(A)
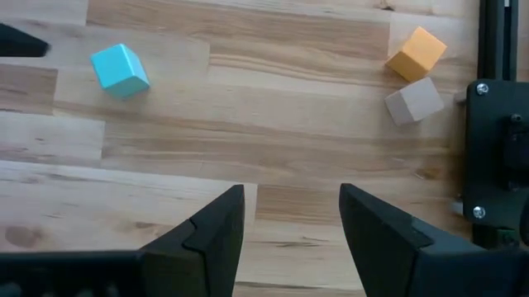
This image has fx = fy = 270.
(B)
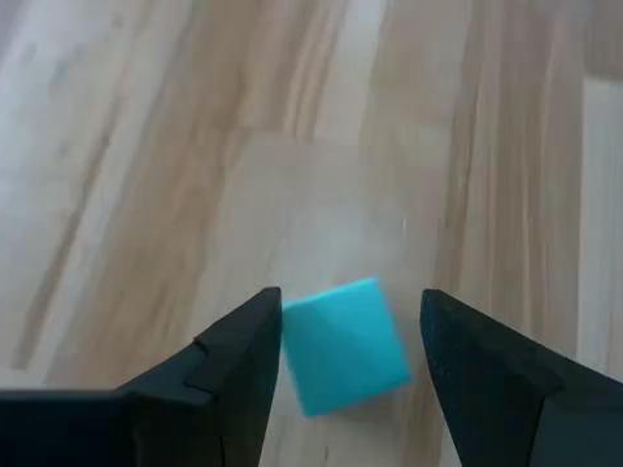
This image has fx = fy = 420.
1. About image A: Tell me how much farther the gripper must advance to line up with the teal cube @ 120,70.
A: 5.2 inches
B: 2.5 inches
A
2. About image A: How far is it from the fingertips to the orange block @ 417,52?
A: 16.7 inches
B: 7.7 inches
B
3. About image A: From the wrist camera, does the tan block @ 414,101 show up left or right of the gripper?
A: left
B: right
B
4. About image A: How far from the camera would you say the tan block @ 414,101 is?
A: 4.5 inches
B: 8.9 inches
B
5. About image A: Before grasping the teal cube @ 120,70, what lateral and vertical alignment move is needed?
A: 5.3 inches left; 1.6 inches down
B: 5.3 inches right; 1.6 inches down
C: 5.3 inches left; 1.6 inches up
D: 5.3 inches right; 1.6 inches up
C
